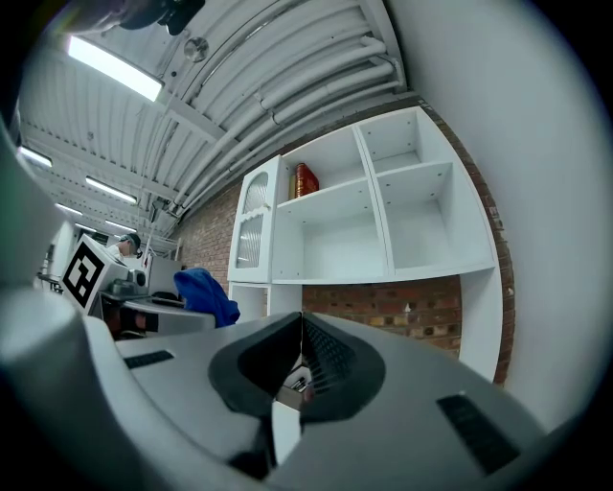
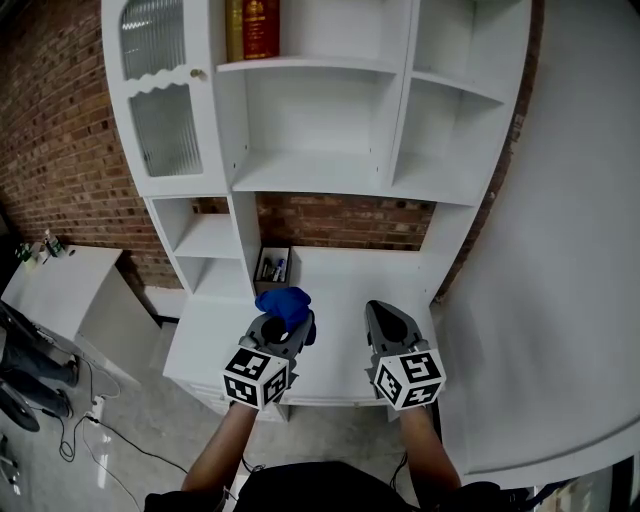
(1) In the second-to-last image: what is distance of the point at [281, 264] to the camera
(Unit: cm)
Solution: 60.0 centimetres
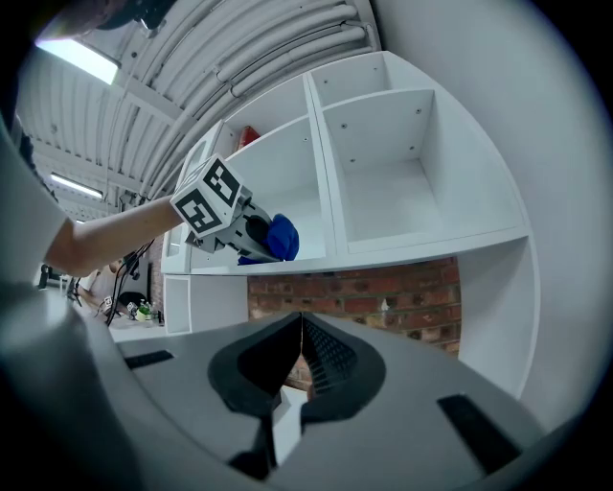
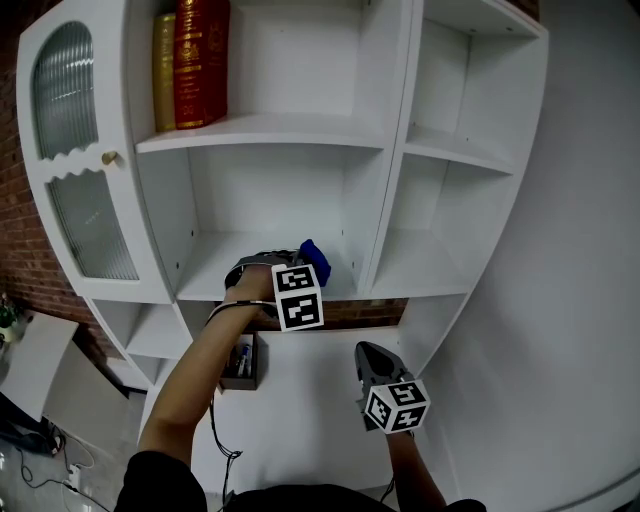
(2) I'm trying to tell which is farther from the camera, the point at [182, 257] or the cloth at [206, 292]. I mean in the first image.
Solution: the point at [182, 257]
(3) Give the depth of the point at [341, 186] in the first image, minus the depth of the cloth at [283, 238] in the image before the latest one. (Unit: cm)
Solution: 23.9 centimetres
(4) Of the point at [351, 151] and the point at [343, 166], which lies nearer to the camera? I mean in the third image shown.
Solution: the point at [351, 151]
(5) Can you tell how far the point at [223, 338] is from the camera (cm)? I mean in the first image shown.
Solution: 5.6 centimetres
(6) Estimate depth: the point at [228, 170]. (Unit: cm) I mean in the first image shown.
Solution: 151.4 centimetres
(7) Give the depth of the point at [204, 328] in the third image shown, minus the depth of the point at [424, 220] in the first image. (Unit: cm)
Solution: -16.5 centimetres
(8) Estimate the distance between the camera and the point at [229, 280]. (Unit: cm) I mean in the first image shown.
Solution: 65.6 centimetres
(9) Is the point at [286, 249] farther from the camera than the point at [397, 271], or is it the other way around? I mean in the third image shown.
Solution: the point at [397, 271]
